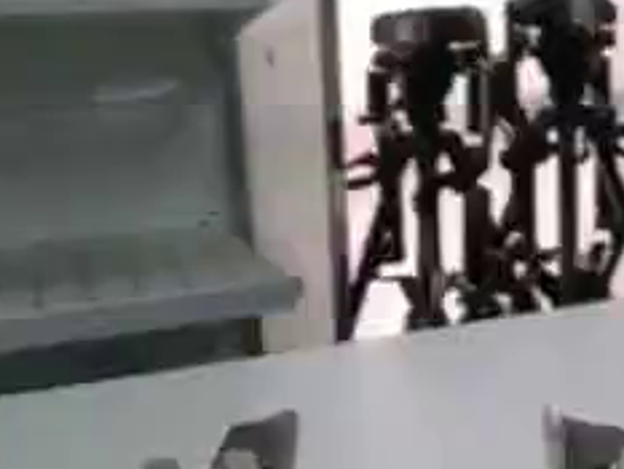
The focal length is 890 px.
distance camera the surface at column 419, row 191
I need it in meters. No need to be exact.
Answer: ~1.26 meters
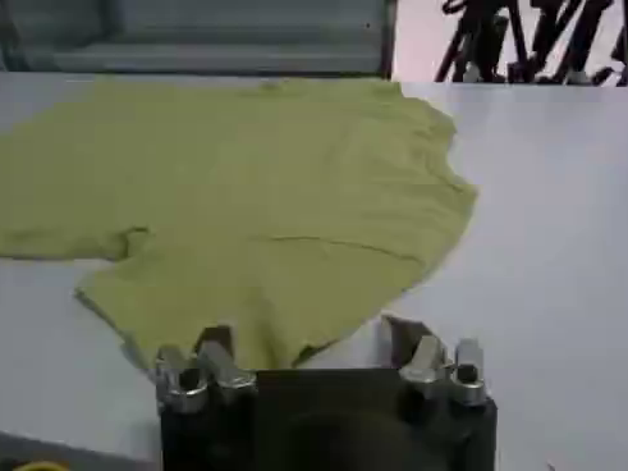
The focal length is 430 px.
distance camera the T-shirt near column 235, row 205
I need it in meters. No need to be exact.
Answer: ~0.34 meters
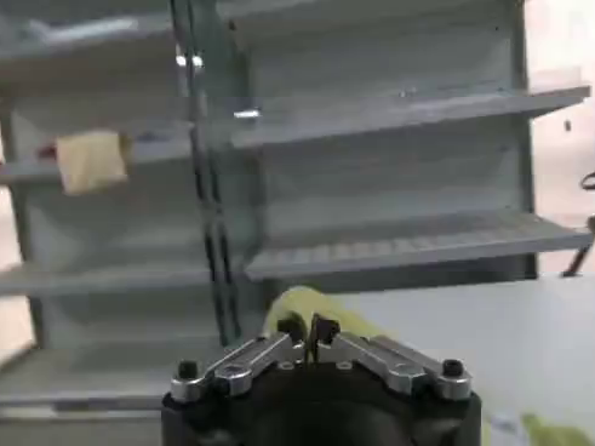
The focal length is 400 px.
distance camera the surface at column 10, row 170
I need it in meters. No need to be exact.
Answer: ~1.14 meters
